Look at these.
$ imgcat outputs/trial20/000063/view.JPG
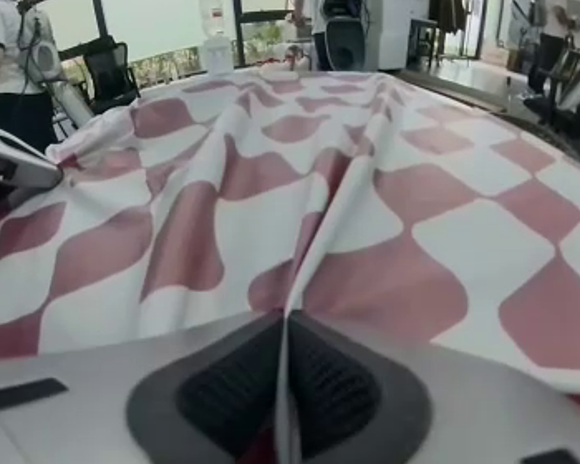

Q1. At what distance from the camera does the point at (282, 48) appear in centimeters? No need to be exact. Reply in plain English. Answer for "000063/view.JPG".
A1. Along the camera's viewing axis, the point at (282, 48) is 216 centimetres out.

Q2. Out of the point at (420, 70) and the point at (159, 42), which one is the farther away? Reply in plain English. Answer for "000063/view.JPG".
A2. In terms of distance to the camera, between the point at (420, 70) and the point at (159, 42) the larger belongs to the point at (420, 70).

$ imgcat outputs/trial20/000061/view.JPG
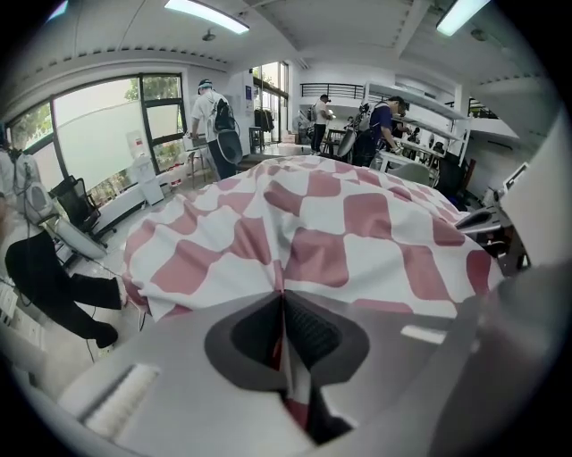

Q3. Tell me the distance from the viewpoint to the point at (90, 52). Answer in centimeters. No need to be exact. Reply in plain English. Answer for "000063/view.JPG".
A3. The point at (90, 52) lies at roughly 183 centimetres from the camera.

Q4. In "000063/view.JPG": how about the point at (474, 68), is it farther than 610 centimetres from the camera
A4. Nope

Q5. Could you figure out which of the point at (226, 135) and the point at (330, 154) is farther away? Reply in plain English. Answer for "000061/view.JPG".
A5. Comparing how far the point at (226, 135) and the point at (330, 154) are from the camera, the farther is the point at (330, 154).

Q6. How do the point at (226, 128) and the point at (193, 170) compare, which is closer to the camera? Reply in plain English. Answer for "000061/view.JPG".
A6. Depth-wise, of the point at (226, 128) and the point at (193, 170), the nearer is the point at (226, 128).

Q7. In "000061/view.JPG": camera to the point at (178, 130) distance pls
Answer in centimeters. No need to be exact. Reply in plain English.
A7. As far as I can tell, the point at (178, 130) is 225 centimetres from the camera.

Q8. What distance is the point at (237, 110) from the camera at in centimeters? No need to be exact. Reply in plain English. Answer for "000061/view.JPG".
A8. The camera is separated from the point at (237, 110) by 295 centimetres.

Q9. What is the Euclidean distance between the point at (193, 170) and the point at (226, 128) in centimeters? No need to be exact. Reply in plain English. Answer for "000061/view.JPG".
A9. A straight line from the point at (193, 170) to the point at (226, 128) would be 122 centimetres long.

